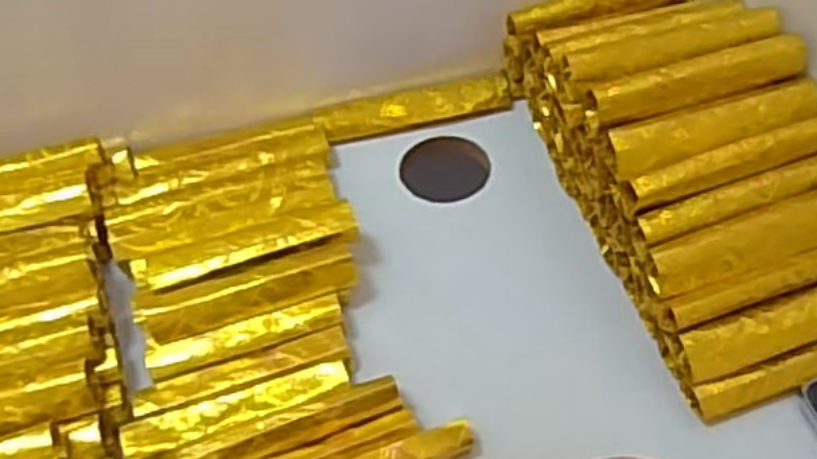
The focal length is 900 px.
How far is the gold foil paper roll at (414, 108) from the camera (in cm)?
60.8
